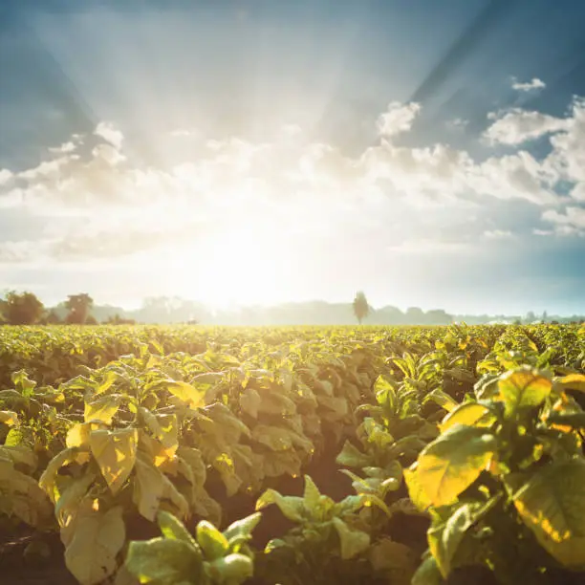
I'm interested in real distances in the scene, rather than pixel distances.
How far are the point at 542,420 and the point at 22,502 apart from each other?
3.39m

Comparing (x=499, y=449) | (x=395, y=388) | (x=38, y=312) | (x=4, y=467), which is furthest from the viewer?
(x=38, y=312)

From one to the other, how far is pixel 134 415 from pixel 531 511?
272 cm

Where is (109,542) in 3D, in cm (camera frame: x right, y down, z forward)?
(-101, 138, 247)

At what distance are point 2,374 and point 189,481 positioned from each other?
30.4 feet

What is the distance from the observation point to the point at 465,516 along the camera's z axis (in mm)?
1860

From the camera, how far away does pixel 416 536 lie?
3.24m

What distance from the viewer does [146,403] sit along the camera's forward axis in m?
3.48

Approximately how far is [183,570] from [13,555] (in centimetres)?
262

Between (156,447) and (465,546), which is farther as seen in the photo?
(156,447)

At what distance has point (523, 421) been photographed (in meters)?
2.02

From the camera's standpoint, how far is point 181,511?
8.93 feet

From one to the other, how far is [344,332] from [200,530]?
53.5 ft

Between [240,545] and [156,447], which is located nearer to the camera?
[240,545]

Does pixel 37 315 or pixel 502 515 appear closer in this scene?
pixel 502 515

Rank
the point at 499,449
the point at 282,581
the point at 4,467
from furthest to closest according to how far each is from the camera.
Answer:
1. the point at 4,467
2. the point at 282,581
3. the point at 499,449

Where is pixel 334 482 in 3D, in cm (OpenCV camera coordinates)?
(47, 216, 509)

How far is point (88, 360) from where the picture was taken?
1231 centimetres

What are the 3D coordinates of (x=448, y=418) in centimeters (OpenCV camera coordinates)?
(74, 59, 211)

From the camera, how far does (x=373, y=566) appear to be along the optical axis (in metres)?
2.53

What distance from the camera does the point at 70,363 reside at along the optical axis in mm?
11344

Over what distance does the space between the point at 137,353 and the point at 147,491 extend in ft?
40.8

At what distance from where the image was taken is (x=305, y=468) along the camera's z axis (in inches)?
211
